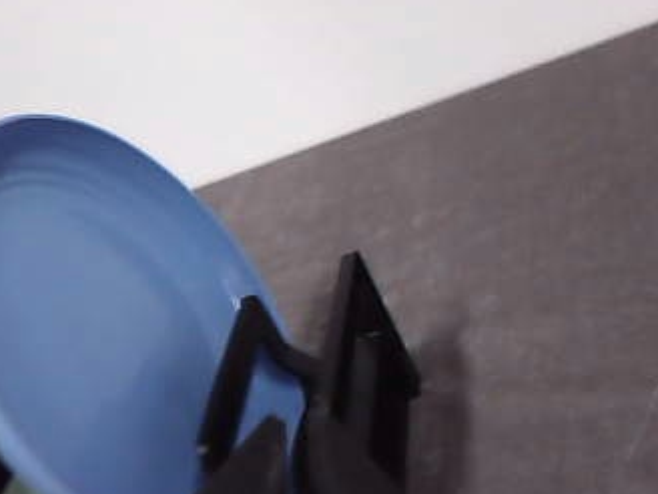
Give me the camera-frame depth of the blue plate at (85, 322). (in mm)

Approximately 373mm

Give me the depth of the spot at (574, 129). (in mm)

Approximately 598mm

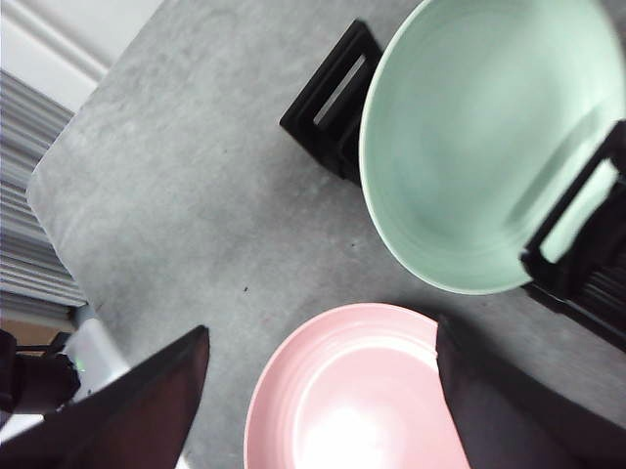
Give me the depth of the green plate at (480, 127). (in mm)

Approximately 295mm

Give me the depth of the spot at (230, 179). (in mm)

Approximately 511mm

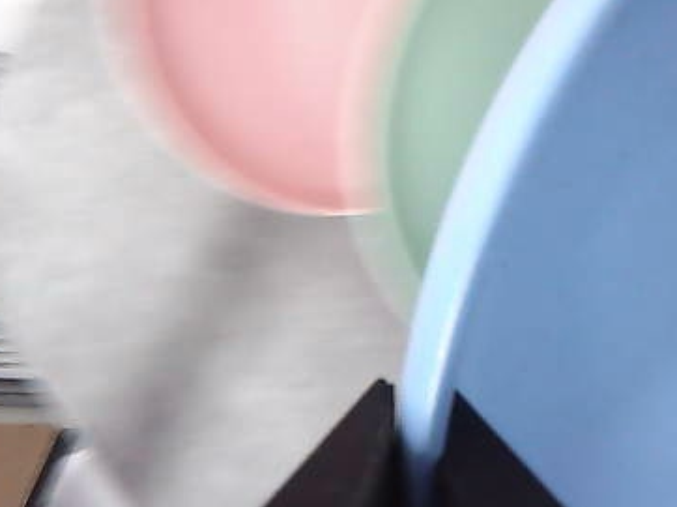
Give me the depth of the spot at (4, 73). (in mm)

Approximately 804mm

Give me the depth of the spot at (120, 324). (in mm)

Approximately 638mm

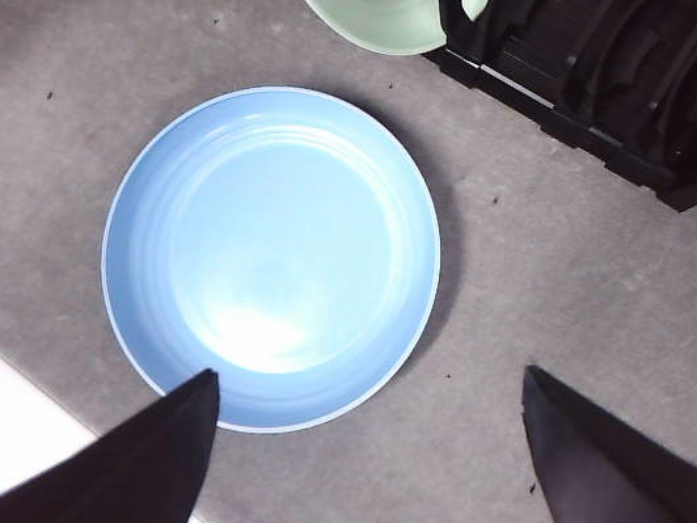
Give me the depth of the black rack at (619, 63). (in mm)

Approximately 326mm

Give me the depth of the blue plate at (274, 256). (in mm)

Approximately 363mm

